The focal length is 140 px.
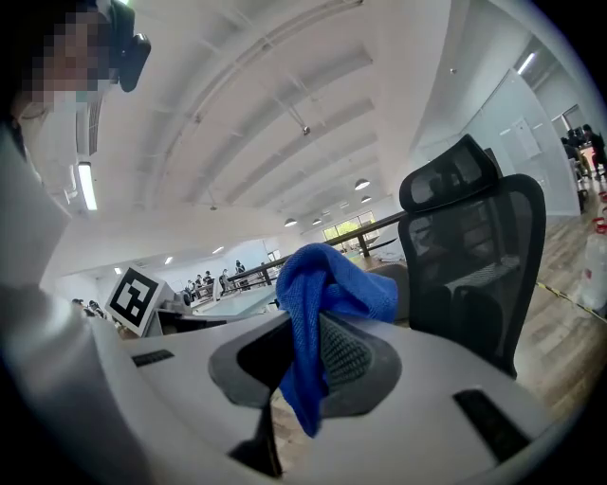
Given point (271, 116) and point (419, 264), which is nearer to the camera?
point (419, 264)

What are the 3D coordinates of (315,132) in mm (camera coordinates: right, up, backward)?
(204, 2615, -2985)

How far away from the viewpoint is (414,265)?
1.602ft

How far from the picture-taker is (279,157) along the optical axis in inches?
139.22

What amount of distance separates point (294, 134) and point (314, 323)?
3784 mm

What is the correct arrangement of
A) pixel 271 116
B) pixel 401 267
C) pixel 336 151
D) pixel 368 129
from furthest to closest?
pixel 336 151, pixel 368 129, pixel 271 116, pixel 401 267

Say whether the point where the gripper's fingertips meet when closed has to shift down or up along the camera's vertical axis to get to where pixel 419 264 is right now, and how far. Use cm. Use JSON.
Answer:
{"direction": "down", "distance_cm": 4.2}

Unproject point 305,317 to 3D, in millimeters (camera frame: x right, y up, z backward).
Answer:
(-1, -55, -93)

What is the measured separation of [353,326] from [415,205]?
553mm

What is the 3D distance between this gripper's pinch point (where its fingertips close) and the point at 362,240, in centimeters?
139.3

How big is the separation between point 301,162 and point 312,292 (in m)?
4.486

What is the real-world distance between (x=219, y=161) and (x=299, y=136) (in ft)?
6.465

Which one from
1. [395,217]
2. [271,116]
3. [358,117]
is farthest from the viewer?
[358,117]

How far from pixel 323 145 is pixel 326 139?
8.26 inches

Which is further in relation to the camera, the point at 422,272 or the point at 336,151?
the point at 336,151

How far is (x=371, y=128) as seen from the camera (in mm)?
3172

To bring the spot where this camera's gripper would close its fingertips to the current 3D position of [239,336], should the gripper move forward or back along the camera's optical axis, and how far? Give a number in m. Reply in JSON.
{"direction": "back", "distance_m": 0.045}

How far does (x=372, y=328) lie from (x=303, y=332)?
0.047 meters

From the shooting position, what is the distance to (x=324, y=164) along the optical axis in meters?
4.334

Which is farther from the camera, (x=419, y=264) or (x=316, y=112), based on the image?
(x=316, y=112)

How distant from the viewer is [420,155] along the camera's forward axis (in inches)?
107.40

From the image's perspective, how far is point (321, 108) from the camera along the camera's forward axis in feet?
7.627

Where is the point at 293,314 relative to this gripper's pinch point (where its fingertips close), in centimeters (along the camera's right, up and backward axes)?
(-0.2, 0.1, 1.5)

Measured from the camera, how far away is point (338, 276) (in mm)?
99

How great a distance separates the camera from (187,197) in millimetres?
3343

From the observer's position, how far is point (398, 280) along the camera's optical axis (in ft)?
2.078

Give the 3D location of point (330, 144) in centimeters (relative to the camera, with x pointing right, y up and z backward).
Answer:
(65.6, 266.7, -353.3)
